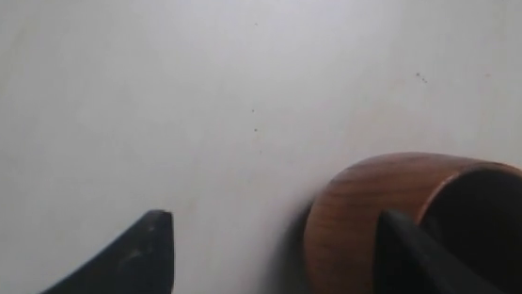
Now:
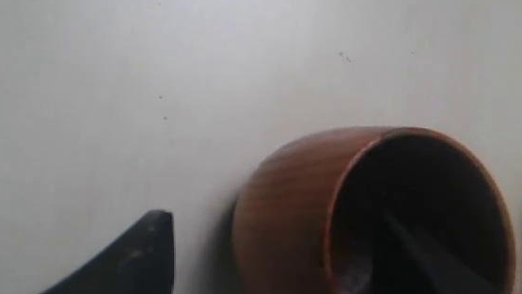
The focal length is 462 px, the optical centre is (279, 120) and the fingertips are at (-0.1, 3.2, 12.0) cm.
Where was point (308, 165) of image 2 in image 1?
[383, 192]
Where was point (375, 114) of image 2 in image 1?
[447, 135]
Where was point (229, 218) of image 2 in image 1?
[302, 223]
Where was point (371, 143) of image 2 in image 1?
[450, 178]
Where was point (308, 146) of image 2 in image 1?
[384, 172]
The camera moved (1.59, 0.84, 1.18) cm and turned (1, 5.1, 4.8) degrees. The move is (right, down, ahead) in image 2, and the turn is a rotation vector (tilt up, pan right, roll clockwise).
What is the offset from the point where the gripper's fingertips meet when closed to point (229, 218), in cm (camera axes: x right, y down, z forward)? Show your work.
Match in image 1: (302, 223)
Lens distortion: small
Without the rotation = (302, 223) rotated by (-1, -5.1, -4.8) degrees = (270, 231)
Shift in x = 270 - 229 = 41 px
Pixels from centre = 270 - 279 = -9 px
Depth = (focal length · move right - pixels from centre · move ahead) / shift = (462 · 1.59 - (-9) · 1.18) / 41 = (734.58 - (-10.62)) / 41 = 745.2 / 41 = 18.2 cm
Right of the camera = (x - centre x) · depth / focal length = (229 - 279) · 18.2 / 462 = -2.0 cm
Down from the camera = (y - centre y) · depth / focal length = (218 - 120) · 18.2 / 462 = 3.9 cm
Offset = (right, down, depth) - fingertips = (-2.0, 3.9, 18.2) - (-0.1, 3.2, 12.0) = (-1.9, 0.7, 6.2) cm
Between the fingers? no
